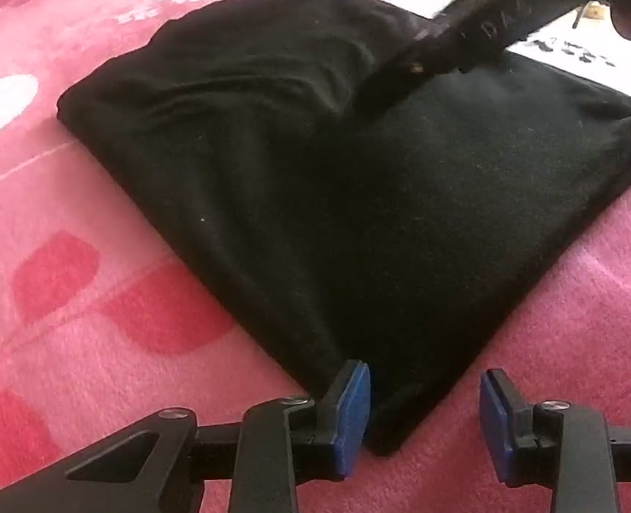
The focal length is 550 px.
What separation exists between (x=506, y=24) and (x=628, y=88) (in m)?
0.181

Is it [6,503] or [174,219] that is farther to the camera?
[174,219]

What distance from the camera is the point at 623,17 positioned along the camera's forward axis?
16.9 centimetres

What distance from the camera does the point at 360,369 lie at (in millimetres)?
124

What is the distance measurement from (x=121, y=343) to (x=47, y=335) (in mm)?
35

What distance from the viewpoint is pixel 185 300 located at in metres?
0.198

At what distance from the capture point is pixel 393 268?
0.188 metres

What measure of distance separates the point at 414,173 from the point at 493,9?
0.254ft

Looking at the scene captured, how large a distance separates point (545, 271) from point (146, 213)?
167mm

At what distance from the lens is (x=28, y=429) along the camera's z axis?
0.530 ft

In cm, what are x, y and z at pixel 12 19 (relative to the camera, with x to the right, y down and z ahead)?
(-37.8, -27.0, 52.9)

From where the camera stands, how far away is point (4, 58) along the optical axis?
424 millimetres

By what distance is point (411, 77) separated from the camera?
0.205 metres

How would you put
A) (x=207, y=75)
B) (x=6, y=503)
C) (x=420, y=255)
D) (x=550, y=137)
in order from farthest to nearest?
(x=207, y=75)
(x=550, y=137)
(x=420, y=255)
(x=6, y=503)

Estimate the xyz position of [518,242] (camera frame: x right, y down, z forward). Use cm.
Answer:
(7.4, -0.5, 18.9)

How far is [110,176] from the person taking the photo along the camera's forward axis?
26.1 cm

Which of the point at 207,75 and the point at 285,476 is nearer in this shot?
the point at 285,476

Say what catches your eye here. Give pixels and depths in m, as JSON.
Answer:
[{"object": "folded black garment", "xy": [350, 180], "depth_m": 0.220}]
